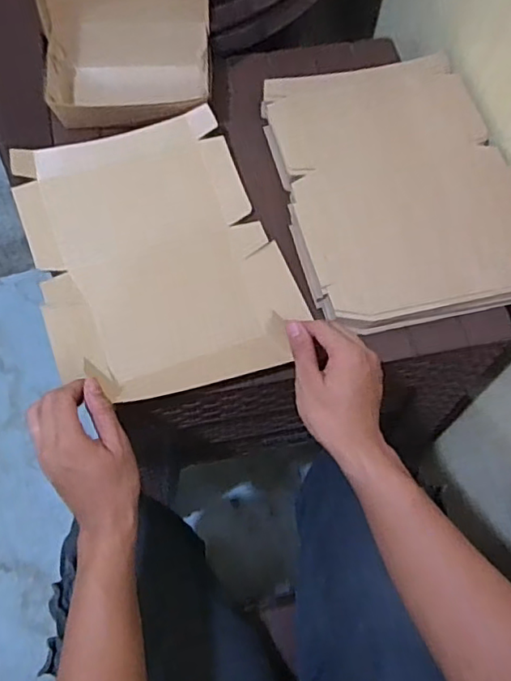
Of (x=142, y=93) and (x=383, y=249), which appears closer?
(x=383, y=249)

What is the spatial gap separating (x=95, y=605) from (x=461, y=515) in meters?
0.651

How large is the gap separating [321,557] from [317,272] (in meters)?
0.304

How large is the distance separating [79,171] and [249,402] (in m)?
0.321

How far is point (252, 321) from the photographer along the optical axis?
23.38 inches

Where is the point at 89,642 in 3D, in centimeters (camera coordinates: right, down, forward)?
(-12.7, 23.1, 41.4)

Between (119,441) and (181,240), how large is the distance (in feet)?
0.829

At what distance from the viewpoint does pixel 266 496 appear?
114.1 centimetres

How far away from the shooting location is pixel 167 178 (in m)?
0.663

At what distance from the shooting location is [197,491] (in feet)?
3.670

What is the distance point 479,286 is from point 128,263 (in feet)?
1.216

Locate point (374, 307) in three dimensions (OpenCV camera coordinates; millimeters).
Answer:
(120, -32, 591)

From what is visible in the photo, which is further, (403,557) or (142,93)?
(142,93)

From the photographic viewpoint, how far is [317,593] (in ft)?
1.950

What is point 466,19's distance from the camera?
723 mm

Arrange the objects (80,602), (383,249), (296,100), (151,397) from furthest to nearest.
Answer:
(296,100) → (383,249) → (151,397) → (80,602)

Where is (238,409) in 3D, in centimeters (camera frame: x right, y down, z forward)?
(-1.9, 7.5, 61.2)

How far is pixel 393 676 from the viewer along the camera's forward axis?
0.528 m

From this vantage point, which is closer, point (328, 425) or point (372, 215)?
point (328, 425)

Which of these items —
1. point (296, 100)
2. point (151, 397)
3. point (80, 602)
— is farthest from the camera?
point (296, 100)

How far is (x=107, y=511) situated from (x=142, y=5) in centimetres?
57.0

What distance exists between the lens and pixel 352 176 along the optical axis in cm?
65.6

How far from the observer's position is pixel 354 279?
0.602m
